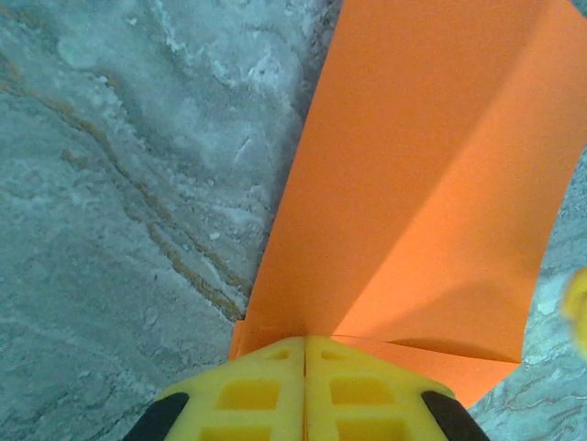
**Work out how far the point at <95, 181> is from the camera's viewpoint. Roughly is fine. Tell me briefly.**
Roughly 7 cm from the viewpoint.

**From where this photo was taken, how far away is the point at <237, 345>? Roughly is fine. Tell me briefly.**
About 9 cm from the camera.

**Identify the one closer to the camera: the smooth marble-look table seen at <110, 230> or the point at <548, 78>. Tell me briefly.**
The smooth marble-look table seen at <110, 230> is closer.

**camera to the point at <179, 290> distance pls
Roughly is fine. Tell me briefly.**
I'd estimate 8 cm.

